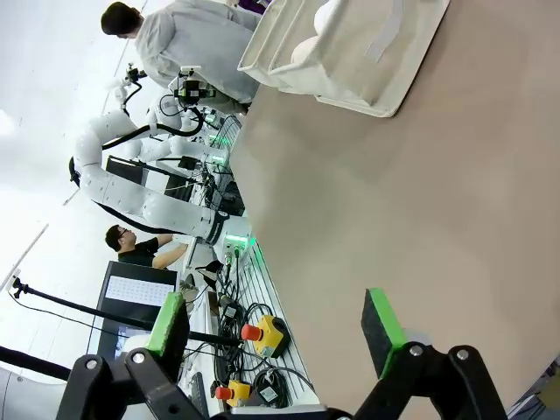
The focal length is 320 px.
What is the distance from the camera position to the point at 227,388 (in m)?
0.759

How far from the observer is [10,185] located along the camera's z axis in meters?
3.358

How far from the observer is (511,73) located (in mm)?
213

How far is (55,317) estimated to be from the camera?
232.5cm

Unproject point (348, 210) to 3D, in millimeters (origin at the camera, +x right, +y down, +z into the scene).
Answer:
(88, -7, 403)

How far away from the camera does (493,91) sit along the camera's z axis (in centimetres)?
23.2

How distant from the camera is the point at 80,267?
305.0 centimetres

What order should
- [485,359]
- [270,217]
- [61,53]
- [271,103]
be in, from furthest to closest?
[61,53]
[271,103]
[270,217]
[485,359]

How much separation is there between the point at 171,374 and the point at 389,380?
8.0 centimetres

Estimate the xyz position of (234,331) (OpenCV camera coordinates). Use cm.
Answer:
(-15.3, 38.4, 100.2)

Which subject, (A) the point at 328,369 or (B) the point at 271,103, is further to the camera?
(B) the point at 271,103

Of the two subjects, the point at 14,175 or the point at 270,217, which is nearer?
the point at 270,217

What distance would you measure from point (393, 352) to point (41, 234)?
13.685 feet

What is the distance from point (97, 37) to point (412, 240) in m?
4.969

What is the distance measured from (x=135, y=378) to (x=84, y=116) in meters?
5.084

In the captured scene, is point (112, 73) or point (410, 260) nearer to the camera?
point (410, 260)

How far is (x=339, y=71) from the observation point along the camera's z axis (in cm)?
32.9

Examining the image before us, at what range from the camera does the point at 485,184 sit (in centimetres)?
22.6

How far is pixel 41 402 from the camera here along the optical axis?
289 millimetres

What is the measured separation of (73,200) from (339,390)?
15.371 ft

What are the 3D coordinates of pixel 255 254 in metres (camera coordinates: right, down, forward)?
(-0.087, 0.129, 1.064)

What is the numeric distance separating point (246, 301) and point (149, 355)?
955 mm

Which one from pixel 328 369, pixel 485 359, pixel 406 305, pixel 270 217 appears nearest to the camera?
pixel 485 359
